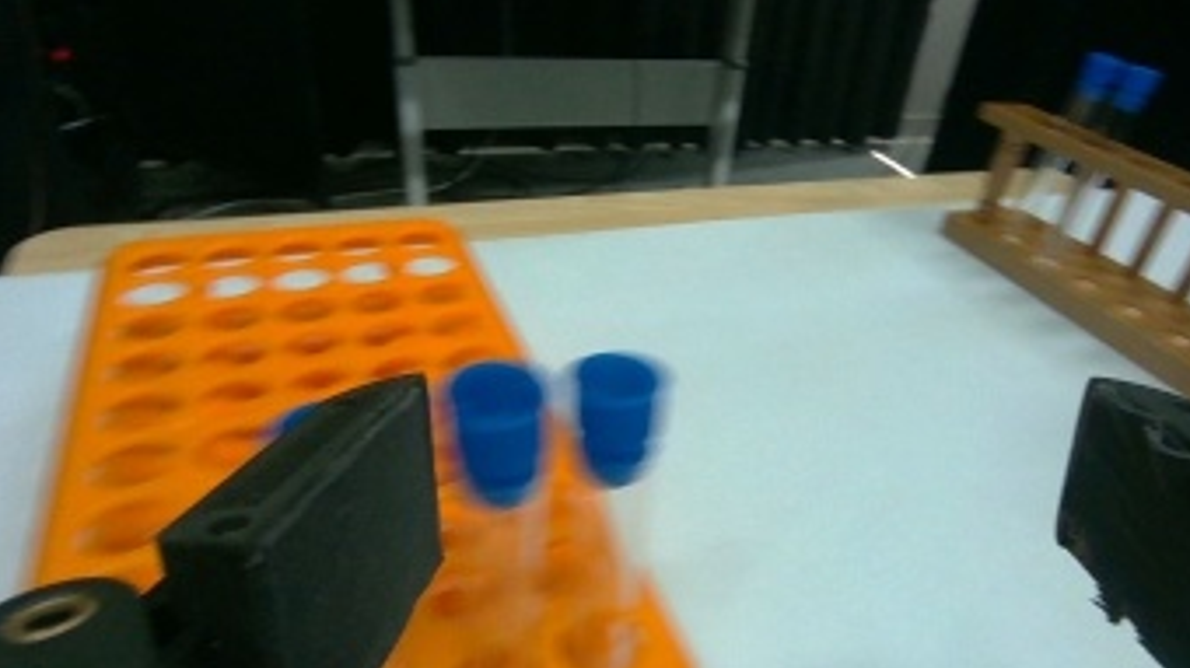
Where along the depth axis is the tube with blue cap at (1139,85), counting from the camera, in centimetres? 39.4 cm
